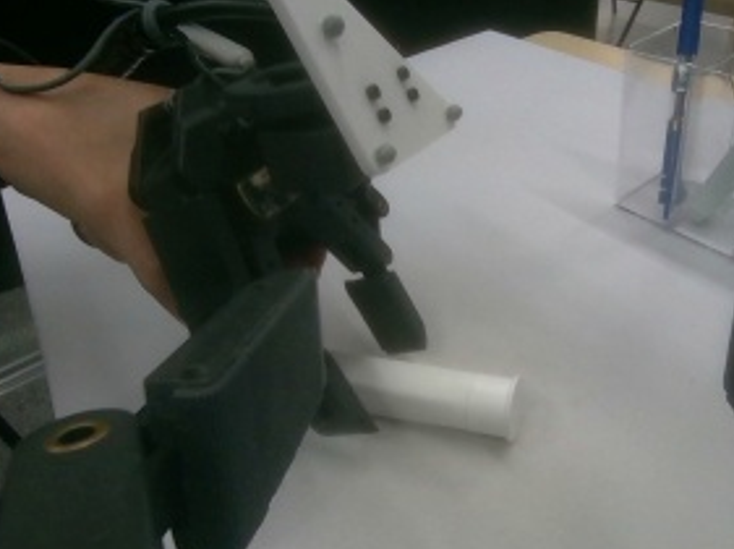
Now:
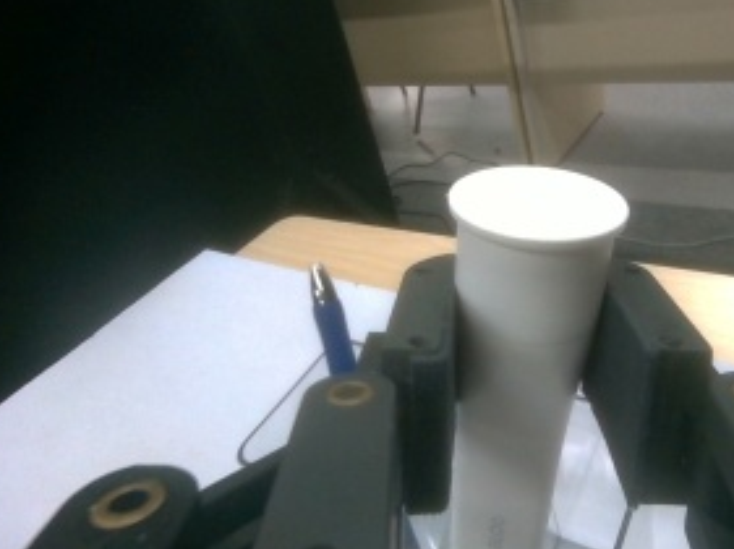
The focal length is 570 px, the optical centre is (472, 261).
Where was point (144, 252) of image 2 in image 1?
hidden
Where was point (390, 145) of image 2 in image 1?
hidden
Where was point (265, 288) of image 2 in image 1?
[542, 60]
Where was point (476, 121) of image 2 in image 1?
hidden
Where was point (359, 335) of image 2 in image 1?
[624, 97]
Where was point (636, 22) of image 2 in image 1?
out of view
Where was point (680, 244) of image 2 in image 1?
out of view
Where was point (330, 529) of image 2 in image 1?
on the gripper
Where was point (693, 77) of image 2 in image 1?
out of view
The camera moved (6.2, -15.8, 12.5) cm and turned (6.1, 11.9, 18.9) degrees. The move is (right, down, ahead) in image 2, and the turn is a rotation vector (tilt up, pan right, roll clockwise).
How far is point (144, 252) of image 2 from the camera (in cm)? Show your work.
Same point in image 1: hidden, so can't triangulate
Depth ~ 105.2 cm
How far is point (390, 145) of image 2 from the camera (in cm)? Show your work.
Same point in image 1: hidden, so can't triangulate
Depth ~ 235.7 cm
